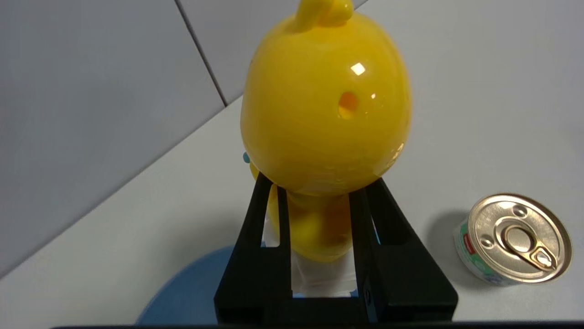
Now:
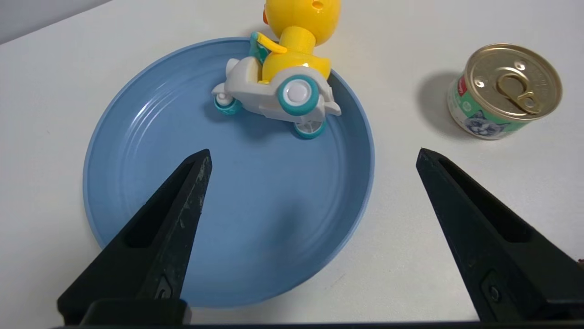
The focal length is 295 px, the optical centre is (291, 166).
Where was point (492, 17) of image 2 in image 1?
[472, 139]
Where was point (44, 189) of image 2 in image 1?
out of view
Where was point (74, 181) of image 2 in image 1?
out of view
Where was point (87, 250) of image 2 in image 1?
out of view
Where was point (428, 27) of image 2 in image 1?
[414, 163]
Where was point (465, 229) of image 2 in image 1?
on the gripper
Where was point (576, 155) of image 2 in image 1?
out of view
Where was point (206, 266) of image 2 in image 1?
out of view
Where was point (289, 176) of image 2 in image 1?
out of view
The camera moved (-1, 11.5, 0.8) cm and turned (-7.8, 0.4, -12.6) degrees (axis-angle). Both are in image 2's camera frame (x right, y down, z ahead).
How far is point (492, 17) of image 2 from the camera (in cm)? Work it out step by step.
Match in image 1: (472, 139)
Lens distortion: small
Corrected for the turn = (472, 139) rotated by (7.8, -0.4, 12.6) degrees = (477, 139)
Parallax in y = 139 − 17 = 122 px
Pixels from centre = 139 − 166 = -27 px
Depth = (focal length × move down − pixels from centre × move ahead) / parallax = (295 × 11.5 − (-27) × 0.8) / 122 = (3392.5 − (-21.6)) / 122 = 3414.1 / 122 = 28.0 cm
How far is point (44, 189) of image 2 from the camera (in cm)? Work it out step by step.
Match in image 1: out of view, so can't triangulate
Estimated depth ≈ 22.6 cm
